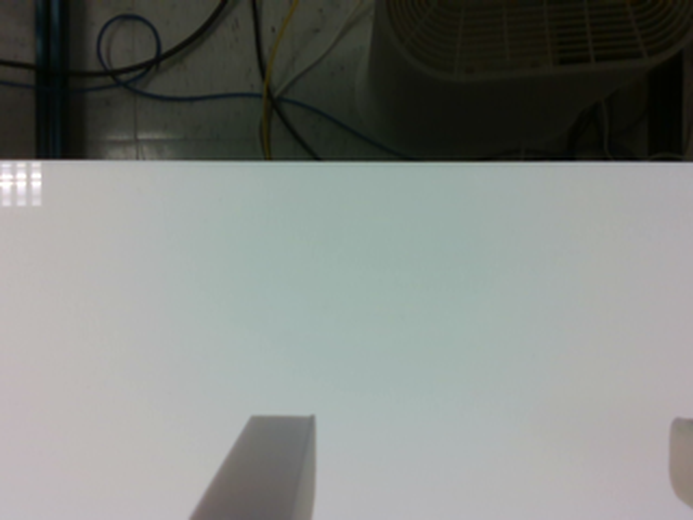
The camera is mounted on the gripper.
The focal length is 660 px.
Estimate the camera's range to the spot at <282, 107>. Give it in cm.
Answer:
126.1
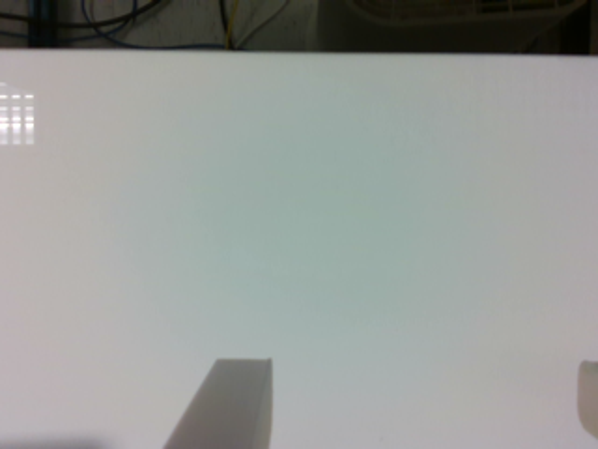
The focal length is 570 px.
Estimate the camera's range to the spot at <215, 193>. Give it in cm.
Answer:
30.6
